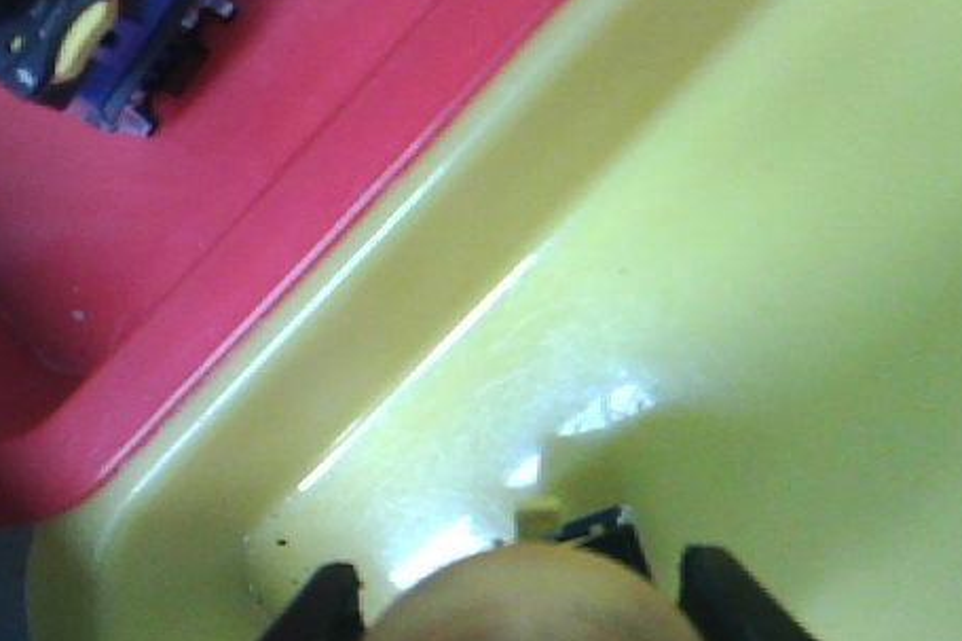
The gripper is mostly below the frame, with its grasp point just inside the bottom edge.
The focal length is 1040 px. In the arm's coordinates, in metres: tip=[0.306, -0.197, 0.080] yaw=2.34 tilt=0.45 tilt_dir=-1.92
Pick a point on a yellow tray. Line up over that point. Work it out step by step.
Yellow tray: pixel (800, 261)
Going straight down, the gripper lands at: (540, 639)
Gap right in the image ≈ 0.032 m
Gap up in the image ≈ 0.048 m
Image right, in the arm's axes = (cos(yaw), sin(yaw)) = (cos(2.34), sin(2.34)) = (-0.696, 0.718)
Image up, in the arm's axes = (-sin(yaw), cos(yaw)) = (-0.718, -0.696)
Move = gap right · image right + gap up · image up = 0.032 · (-0.696, 0.718) + 0.048 · (-0.718, -0.696) = (-0.057, -0.010) m
New position = tip + move = (0.306, -0.197) + (-0.057, -0.010) = (0.249, -0.207) m
Length of the move = √((-0.057)² + (-0.010)²) = 0.058 m
Lined up to begin with (within 0.02 m)? 0.058 ≥ 0.02, so no
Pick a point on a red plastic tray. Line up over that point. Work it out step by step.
Red plastic tray: pixel (51, 273)
Going straight down, the gripper lands at: (540, 639)
Gap right in the image ≈ -0.106 m
Gap up in the image ≈ 0.052 m
Image right, in the arm's axes = (cos(yaw), sin(yaw)) = (cos(2.34), sin(2.34)) = (-0.696, 0.718)
Image up, in the arm's axes = (-sin(yaw), cos(yaw)) = (-0.718, -0.696)
Move = gap right · image right + gap up · image up = -0.106 · (-0.696, 0.718) + 0.052 · (-0.718, -0.696) = (0.036, -0.112) m
New position = tip + move = (0.306, -0.197) + (0.036, -0.112) = (0.342, -0.309) m
Length of the move = √(0.036² + (-0.112)²) = 0.118 m
Lined up to begin with (within 0.02 m)? 0.118 ≥ 0.02, so no
